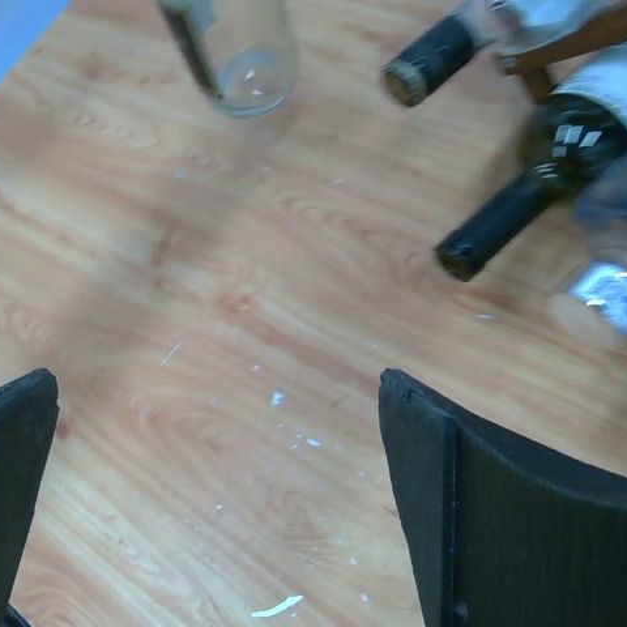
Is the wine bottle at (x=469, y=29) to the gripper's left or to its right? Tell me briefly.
right

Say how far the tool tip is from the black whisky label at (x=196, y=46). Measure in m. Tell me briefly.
approx 0.285m

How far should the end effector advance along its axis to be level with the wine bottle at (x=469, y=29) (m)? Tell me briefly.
About 0.230m along the axis.

